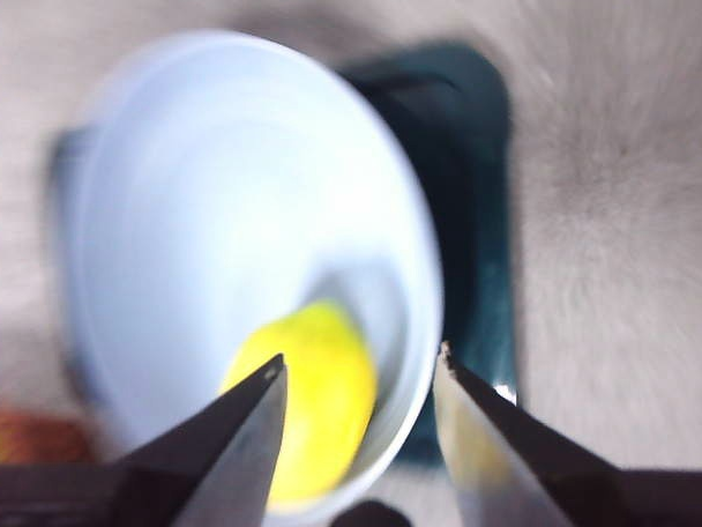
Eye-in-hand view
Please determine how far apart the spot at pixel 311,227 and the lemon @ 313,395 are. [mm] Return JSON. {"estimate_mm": 75}
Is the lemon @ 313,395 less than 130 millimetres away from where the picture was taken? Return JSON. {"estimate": false}
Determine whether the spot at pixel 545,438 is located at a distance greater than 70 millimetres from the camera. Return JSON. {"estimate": true}
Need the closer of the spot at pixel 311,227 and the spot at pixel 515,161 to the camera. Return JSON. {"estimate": "spot at pixel 515,161"}
